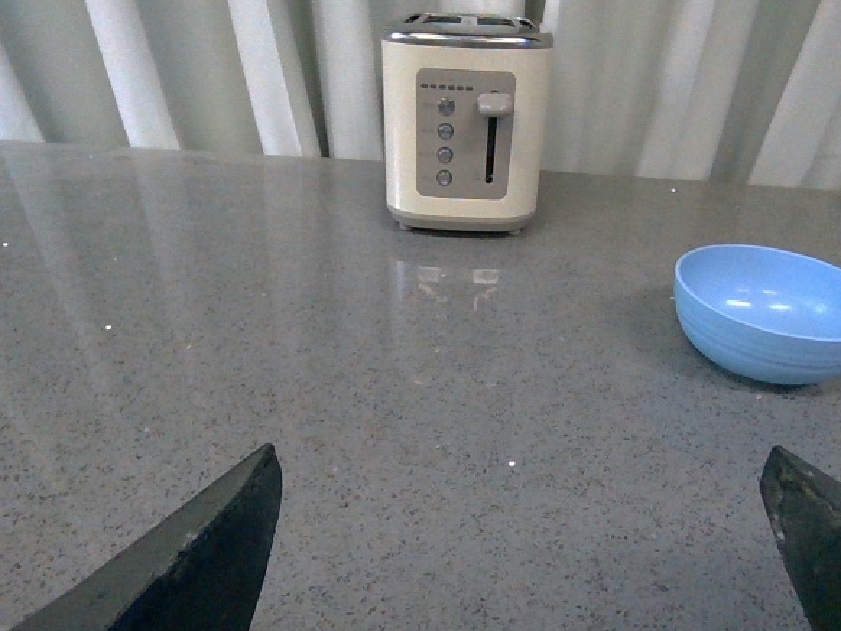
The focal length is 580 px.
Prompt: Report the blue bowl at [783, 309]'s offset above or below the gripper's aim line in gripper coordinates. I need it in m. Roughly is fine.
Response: down by 0.12m

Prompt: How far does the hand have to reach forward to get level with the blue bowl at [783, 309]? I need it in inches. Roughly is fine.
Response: 12in

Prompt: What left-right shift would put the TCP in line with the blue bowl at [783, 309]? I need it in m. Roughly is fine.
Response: right by 0.23m

